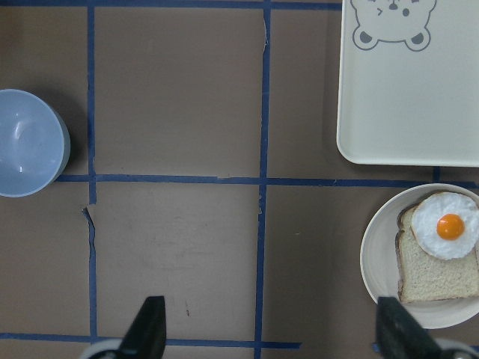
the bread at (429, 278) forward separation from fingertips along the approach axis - 30.2 cm
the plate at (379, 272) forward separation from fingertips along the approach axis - 31.6 cm
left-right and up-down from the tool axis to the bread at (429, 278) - 24.1 cm to the right and 11.0 cm down
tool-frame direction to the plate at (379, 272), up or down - Down
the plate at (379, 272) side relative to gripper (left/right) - Right
